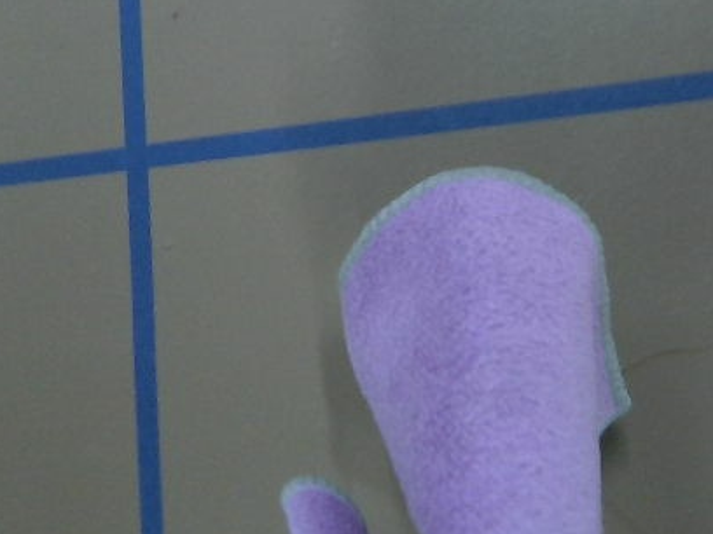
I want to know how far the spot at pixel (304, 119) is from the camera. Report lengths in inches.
12.7

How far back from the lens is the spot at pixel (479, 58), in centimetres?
30.3

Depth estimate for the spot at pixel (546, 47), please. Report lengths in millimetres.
296

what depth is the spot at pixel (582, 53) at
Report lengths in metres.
0.292

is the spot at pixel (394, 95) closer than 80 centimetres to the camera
yes

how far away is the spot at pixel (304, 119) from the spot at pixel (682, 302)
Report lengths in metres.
0.160

